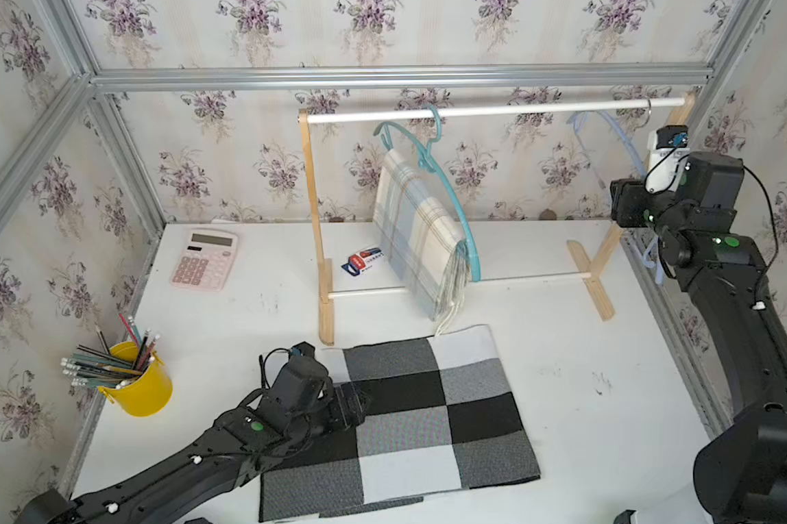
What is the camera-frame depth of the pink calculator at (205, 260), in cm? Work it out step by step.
Physical span ≈ 14.0 cm
Edge pixels: (198, 289), (212, 230)
Span in the image = √((212 − 198)² + (289 − 230)²) = 61 px
Focal length ≈ 500 px
Distance from the camera = focal length × physical span / span in the image = 500 × 14.0 / 61 = 114.8 cm
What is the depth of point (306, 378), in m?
0.654
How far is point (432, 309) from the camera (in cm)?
94.9
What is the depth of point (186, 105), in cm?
104.3
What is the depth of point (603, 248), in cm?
105.0
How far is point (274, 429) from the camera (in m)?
0.640
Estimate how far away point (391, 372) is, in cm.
96.6
